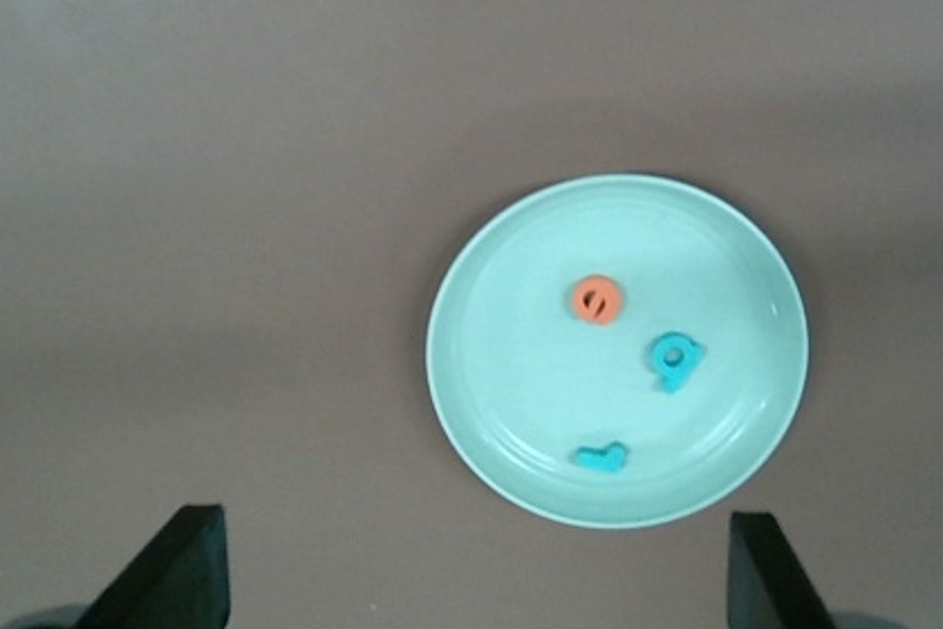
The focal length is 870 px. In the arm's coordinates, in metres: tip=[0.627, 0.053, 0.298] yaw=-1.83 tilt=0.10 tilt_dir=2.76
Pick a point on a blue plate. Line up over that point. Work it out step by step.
Blue plate: pixel (554, 404)
Spot straight below the gripper: (523, 215)
Gap right in the picture ≈ 0.015 m
Gap up in the picture ≈ -0.111 m
Picture right, in the arm's axes = (cos(yaw), sin(yaw)) = (cos(-1.83), sin(-1.83)) = (-0.256, -0.967)
Picture up, in the arm's axes = (-sin(yaw), cos(yaw)) = (0.967, -0.256)
Move = gap right × picture right + gap up × picture up = 0.015 × (-0.256, -0.967) + (-0.111) × (0.967, -0.256) = (-0.111, 0.014) m
New position = tip + move = (0.627, 0.053) + (-0.111, 0.014) = (0.516, 0.067) m
Length of the move = √((-0.111)² + 0.014²) = 0.112 m
Lined up before the move (within 0.02 m)? 0.112 ≥ 0.02, so no
